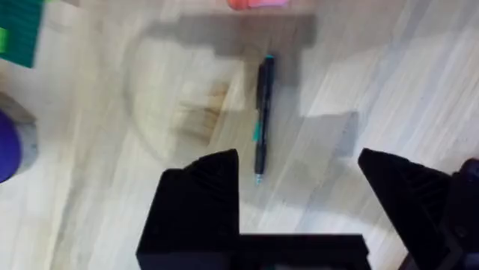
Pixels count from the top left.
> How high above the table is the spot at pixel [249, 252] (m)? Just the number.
0.225
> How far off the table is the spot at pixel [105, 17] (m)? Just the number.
0.000
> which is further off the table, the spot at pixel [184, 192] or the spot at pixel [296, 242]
spot at pixel [296, 242]
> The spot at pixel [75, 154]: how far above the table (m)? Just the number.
0.000
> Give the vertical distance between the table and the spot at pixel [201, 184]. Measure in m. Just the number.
0.186
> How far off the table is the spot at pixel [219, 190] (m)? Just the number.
0.189
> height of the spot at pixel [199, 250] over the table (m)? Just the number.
0.222
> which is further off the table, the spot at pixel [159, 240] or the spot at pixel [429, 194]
spot at pixel [159, 240]
